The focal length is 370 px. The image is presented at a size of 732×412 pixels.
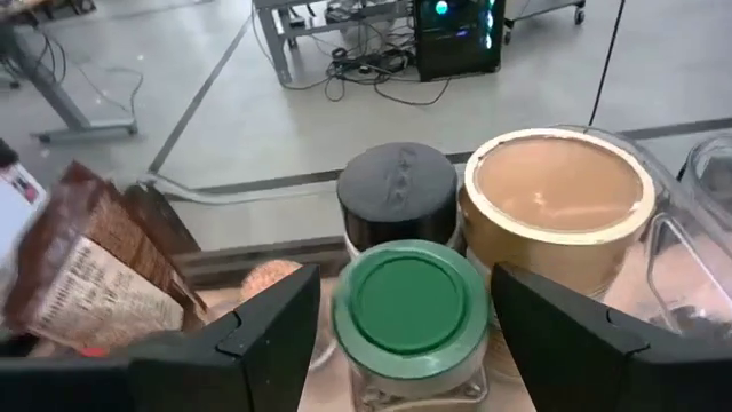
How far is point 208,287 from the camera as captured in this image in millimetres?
252

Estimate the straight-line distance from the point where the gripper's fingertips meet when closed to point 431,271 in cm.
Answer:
1.0

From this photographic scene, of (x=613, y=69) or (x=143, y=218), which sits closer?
(x=143, y=218)

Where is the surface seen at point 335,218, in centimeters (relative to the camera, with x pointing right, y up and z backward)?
(-13.5, -3.3, -150.2)

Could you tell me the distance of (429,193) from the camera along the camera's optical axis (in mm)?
132

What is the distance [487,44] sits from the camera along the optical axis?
2032mm

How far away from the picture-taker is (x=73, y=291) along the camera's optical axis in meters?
0.135

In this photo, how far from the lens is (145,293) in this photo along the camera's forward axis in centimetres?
16.4

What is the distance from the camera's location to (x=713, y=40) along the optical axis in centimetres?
212.6

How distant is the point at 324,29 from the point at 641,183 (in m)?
2.496

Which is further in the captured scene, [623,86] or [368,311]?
[623,86]

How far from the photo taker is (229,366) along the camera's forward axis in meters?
0.055

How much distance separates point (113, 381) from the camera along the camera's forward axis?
3.6 centimetres

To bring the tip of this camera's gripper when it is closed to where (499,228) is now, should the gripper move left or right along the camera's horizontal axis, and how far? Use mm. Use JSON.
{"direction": "right", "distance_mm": 31}

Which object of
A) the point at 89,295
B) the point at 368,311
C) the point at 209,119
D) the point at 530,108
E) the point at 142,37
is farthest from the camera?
the point at 142,37

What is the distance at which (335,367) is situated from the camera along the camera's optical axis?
20.6cm

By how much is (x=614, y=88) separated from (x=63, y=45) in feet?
15.522

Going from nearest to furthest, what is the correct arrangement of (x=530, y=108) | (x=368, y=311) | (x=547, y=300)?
(x=547, y=300), (x=368, y=311), (x=530, y=108)

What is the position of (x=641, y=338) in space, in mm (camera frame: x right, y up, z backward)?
(46, -22, -62)

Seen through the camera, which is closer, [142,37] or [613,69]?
[613,69]

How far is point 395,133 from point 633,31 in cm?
179.1

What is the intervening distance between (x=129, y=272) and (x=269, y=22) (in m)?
2.314

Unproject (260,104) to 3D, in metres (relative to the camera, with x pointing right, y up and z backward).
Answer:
(-0.672, 0.648, -2.282)

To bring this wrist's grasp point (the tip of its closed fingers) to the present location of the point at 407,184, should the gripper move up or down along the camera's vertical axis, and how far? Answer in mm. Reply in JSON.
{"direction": "up", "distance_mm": 28}

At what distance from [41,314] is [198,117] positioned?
241.3 cm

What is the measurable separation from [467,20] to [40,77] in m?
2.322

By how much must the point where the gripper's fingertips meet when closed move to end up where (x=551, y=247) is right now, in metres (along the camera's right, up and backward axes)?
(0.045, 0.008, -0.001)
